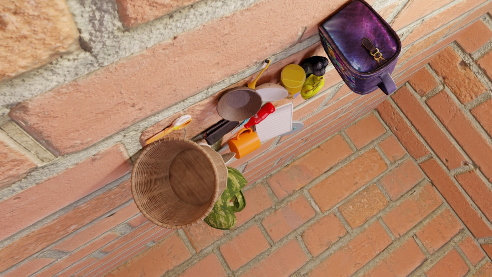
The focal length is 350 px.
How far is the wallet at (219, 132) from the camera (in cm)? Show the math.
Edges: (207, 143), (238, 121)
Real span across the line of sight ≈ 11.6 cm
Apparent span = √((238 − 207)² + (143 − 121)²) = 38 px
Distance = focal length × real span / apparent span = 350 × 11.6 / 38 = 106.8 cm
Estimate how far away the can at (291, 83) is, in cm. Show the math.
Edges: (292, 63), (292, 98)
Real span across the line of sight ≈ 9.8 cm
Apparent span = 98 − 63 = 35 px
Distance = focal length × real span / apparent span = 350 × 9.8 / 35 = 98.0 cm
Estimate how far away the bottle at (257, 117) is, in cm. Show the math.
Edges: (244, 127), (273, 105)
Real span across the line of sight ≈ 12.0 cm
Apparent span = √((273 − 244)² + (127 − 105)²) = 36 px
Distance = focal length × real span / apparent span = 350 × 12.0 / 36 = 116.7 cm
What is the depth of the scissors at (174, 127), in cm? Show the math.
Edges: (145, 142), (191, 117)
Real span across the line of sight ≈ 12.7 cm
Apparent span = √((191 − 145)² + (142 − 117)²) = 52 px
Distance = focal length × real span / apparent span = 350 × 12.7 / 52 = 85.5 cm
